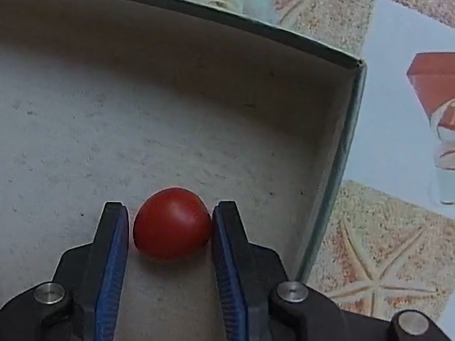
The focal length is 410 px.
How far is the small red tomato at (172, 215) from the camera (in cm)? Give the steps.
True size: about 2.1 cm
Edges: (172, 187), (172, 259)
Size in pixels = 259 - 187 = 72 px
Depth = focal length * true size / size in pixels = 410 * 2.1 / 72 = 12.0 cm
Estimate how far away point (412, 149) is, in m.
0.119
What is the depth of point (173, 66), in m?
0.136
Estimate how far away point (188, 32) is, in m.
0.122
